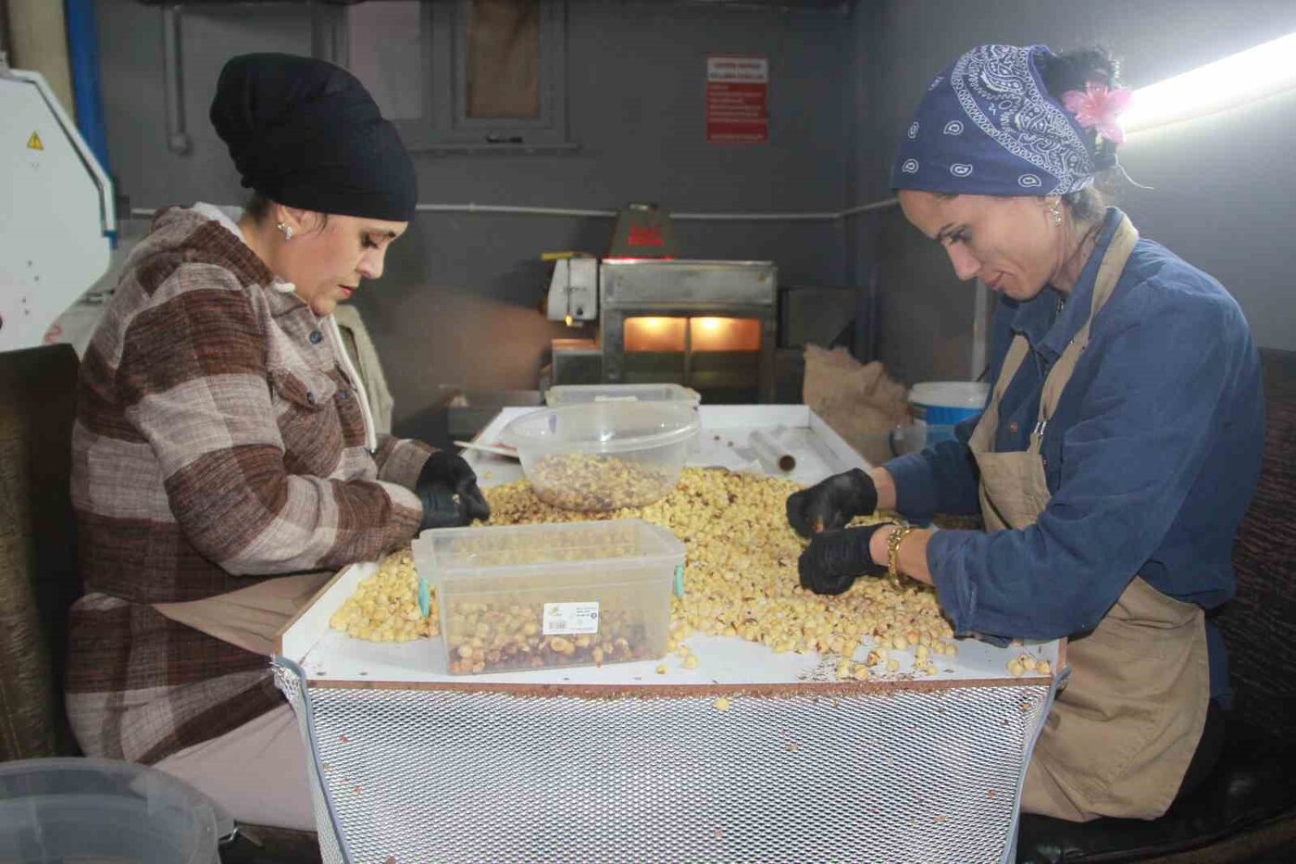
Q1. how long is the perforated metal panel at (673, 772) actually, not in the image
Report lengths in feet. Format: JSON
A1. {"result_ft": 2.4}

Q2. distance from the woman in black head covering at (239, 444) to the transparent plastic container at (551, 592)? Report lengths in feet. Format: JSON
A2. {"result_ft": 1.4}

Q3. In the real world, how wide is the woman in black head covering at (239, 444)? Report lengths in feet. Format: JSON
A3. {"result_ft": 1.6}

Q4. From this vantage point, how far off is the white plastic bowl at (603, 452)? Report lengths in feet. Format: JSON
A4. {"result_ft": 5.8}

